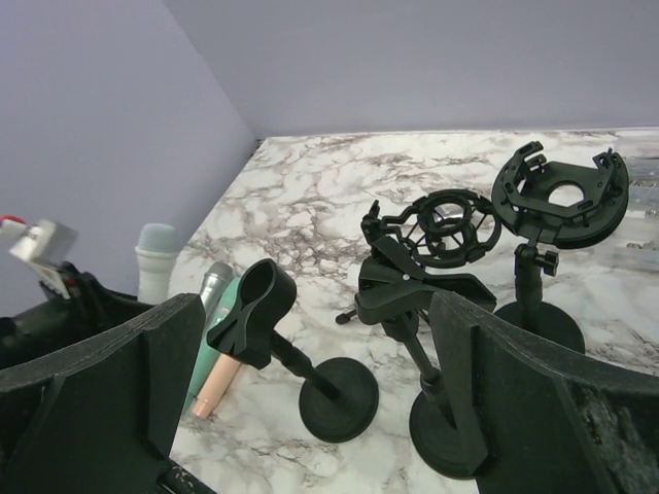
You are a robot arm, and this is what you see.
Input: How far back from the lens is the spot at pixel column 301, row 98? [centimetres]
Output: 89.7 cm
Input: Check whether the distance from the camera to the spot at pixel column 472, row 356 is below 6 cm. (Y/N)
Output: N
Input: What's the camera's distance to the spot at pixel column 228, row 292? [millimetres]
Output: 688 mm
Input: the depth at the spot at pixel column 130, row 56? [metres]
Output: 0.796 m
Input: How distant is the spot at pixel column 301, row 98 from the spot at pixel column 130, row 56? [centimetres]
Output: 35.1 cm
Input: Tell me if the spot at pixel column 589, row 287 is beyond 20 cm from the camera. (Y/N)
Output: Y
